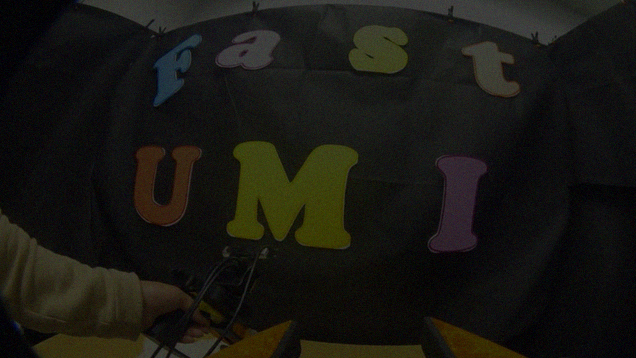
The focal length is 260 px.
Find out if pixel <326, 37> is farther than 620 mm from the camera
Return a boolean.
true
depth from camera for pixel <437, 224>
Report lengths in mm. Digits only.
671
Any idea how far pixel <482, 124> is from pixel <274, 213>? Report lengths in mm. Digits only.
719
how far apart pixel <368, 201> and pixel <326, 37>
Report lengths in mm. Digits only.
679
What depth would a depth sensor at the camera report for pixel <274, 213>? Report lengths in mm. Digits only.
735
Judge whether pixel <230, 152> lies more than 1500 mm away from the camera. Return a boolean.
false
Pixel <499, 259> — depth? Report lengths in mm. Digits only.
622
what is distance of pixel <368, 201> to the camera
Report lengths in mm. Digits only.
710
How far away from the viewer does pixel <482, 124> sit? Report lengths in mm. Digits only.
686
